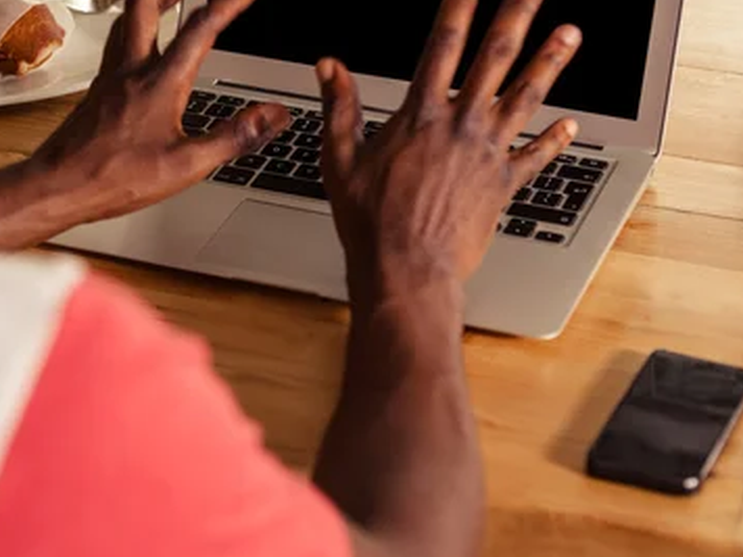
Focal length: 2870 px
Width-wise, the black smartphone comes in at 0.06 m.
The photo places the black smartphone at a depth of 1.56 m.
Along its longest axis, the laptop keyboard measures 0.26 m.
